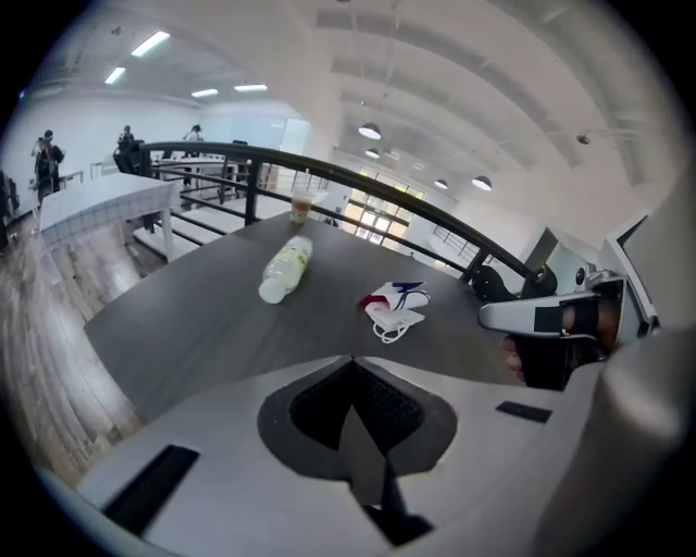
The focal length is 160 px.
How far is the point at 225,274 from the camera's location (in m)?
0.282

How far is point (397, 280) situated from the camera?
52.4cm

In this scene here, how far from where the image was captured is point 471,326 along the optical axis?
0.446 meters

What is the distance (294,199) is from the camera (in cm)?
58.9

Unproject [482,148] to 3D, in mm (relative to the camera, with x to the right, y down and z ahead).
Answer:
(3700, -3623, 3168)

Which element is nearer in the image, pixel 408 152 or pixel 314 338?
pixel 314 338

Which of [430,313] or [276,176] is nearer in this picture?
[430,313]

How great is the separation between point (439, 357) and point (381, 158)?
23.112 ft

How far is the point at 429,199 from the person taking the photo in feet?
20.008

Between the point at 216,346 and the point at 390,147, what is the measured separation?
23.098 ft

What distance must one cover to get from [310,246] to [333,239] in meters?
0.244

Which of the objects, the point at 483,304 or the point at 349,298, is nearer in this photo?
the point at 349,298

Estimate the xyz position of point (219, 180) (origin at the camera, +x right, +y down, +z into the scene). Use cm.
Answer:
(-83.0, -61.0, 78.2)

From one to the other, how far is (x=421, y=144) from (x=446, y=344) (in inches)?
264.66

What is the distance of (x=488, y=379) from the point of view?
0.281m

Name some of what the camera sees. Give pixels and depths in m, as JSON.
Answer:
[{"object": "dark railing", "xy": [358, 180], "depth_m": 0.723}, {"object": "bottle", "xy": [286, 270], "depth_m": 0.279}, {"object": "mask", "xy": [393, 309], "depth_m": 0.279}, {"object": "drink", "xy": [300, 205], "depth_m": 0.596}]

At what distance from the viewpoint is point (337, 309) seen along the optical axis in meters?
0.323

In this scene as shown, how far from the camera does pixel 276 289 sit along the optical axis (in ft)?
0.836
